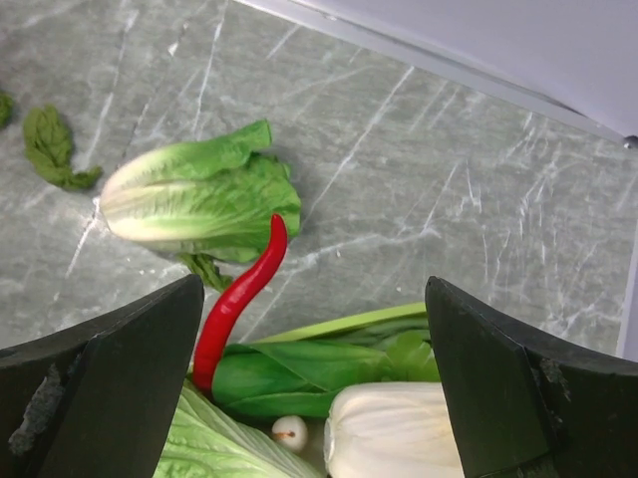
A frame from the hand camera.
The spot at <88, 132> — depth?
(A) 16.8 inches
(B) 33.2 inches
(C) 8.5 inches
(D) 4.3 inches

A

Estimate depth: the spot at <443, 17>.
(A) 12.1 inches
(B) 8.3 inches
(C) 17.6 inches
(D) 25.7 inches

C

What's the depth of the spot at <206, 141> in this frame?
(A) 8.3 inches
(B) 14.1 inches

B

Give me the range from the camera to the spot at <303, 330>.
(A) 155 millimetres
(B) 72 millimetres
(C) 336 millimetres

C

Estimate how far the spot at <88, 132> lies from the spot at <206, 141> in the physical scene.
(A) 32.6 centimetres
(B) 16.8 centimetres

B

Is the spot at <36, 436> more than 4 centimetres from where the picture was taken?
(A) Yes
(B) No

A

